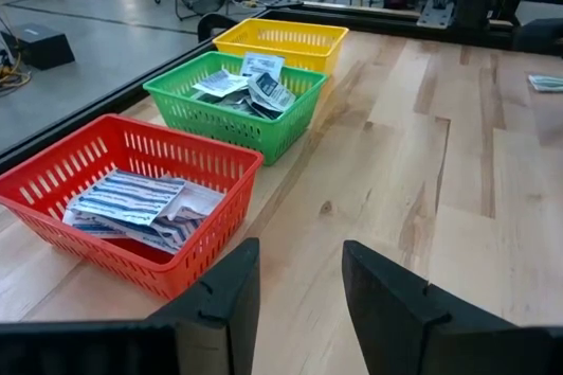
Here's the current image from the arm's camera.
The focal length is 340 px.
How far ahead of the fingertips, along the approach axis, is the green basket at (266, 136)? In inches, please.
8.2 inches in the pointing direction.
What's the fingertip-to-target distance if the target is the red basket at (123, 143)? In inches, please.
About 9.5 inches.
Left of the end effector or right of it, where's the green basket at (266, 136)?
Left, as far as I can tell.
